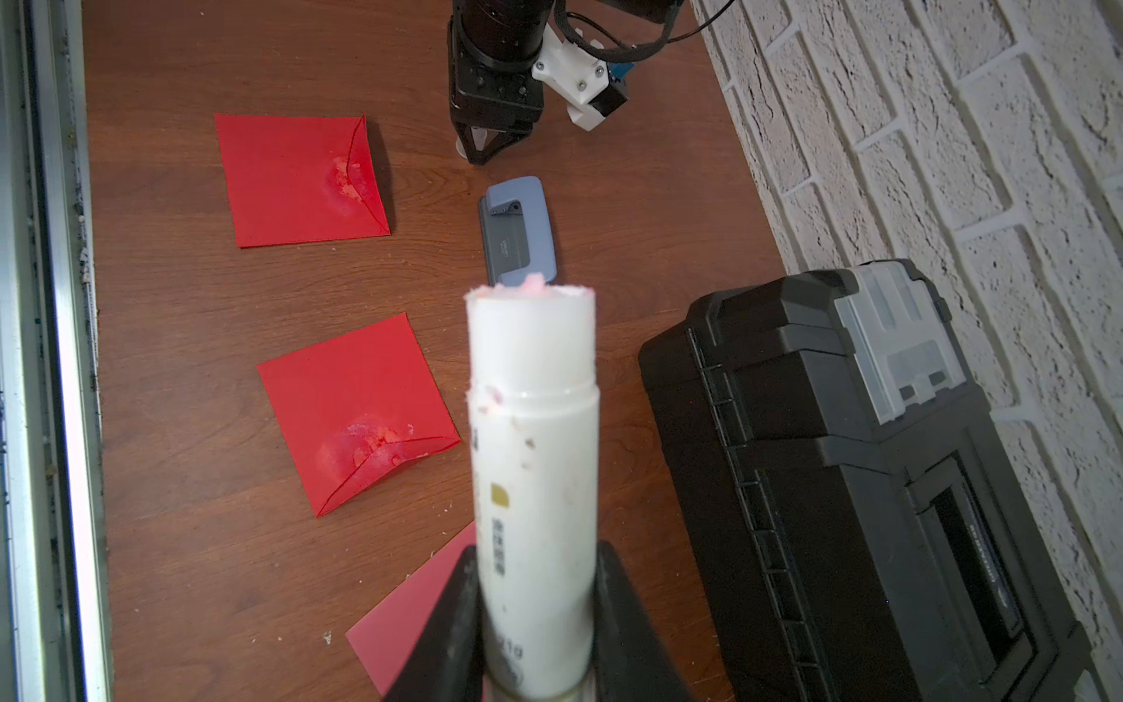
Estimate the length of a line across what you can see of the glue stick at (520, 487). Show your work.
True span ≈ 2.2 cm
Edges: (473, 488), (596, 486)
Span in pixels = sqrt((596 - 473)^2 + (488 - 486)^2) = 123 px
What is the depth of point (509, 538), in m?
0.068
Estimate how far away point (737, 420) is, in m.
0.299
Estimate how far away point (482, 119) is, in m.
0.299
